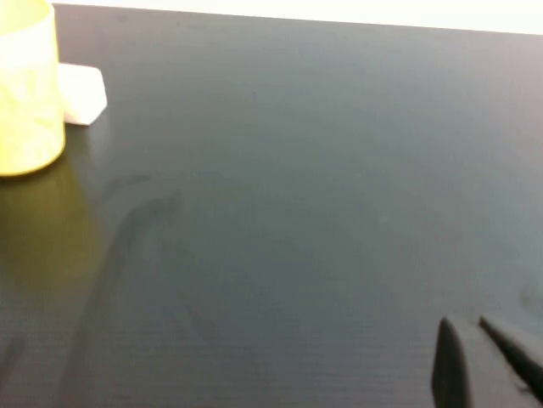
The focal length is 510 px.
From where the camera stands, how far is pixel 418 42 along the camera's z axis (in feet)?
1.597

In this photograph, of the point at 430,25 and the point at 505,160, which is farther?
the point at 430,25

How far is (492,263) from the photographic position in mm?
263

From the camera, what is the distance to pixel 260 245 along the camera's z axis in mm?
264

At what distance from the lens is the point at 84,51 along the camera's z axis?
42.9 cm

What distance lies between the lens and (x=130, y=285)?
0.238 meters

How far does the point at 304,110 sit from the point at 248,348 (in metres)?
0.209

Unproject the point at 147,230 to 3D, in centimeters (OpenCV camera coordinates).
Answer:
(-6.1, 1.1, 26.6)

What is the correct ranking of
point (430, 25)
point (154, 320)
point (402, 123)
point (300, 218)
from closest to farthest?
1. point (154, 320)
2. point (300, 218)
3. point (402, 123)
4. point (430, 25)

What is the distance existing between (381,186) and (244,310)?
0.410 ft

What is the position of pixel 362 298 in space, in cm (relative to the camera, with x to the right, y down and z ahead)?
(4.6, 4.1, 23.9)

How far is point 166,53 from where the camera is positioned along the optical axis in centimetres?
43.9

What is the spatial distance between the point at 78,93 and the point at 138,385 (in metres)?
0.210

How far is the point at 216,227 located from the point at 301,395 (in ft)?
0.341

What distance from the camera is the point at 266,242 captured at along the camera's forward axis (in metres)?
0.265

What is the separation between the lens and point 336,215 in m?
0.284

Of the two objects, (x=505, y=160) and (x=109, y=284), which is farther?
(x=505, y=160)

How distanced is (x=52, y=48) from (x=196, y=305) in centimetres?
15.9

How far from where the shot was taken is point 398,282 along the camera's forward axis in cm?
24.8

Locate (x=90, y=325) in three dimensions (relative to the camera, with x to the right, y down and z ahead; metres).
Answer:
(-0.074, 0.049, 0.219)

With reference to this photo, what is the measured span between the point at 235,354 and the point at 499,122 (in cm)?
27.5

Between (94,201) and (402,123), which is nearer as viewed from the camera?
(94,201)

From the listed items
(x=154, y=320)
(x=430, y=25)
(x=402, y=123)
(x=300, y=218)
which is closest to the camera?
(x=154, y=320)
